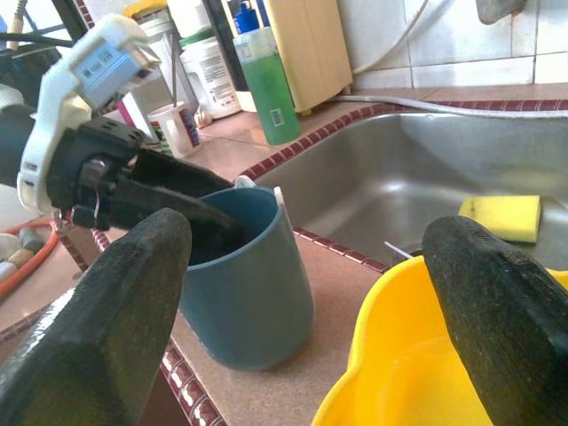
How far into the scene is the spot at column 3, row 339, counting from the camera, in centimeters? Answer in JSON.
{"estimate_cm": 54.6}

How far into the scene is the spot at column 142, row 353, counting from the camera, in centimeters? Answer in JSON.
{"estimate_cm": 6.7}

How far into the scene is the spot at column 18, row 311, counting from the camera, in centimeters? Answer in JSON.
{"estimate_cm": 60.3}

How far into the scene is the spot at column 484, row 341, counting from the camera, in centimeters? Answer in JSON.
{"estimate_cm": 7.2}

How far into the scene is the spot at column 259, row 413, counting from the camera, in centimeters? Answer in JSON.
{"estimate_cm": 19.9}

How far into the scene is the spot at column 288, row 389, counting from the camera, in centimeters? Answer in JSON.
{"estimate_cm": 20.5}

